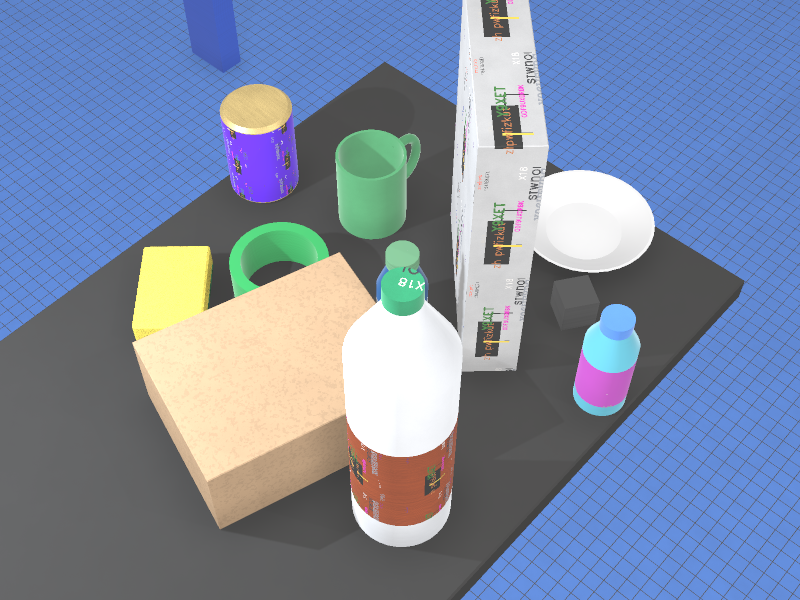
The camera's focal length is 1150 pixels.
I'm wondering how far the spot at (662, 220) is from the spot at (491, 360). (in cm)
=> around 148.2 centimeters
The box located at (259, 387) is how far from the camera in cm?
=> around 99.1 centimeters
Please tell me the depth of the spot at (662, 220) as seen from the camera. (in cm)
=> around 247.5 centimeters
Checking: how far is the sponge located at (171, 287) from my camera right now in cm?
=> around 112.9 centimeters
Let me know the depth of the spot at (714, 435). (in cm)
=> around 214.8 centimeters
Determine the distance from the spot at (49, 407) to the box located at (259, 387). (in cm)
=> around 22.9 centimeters
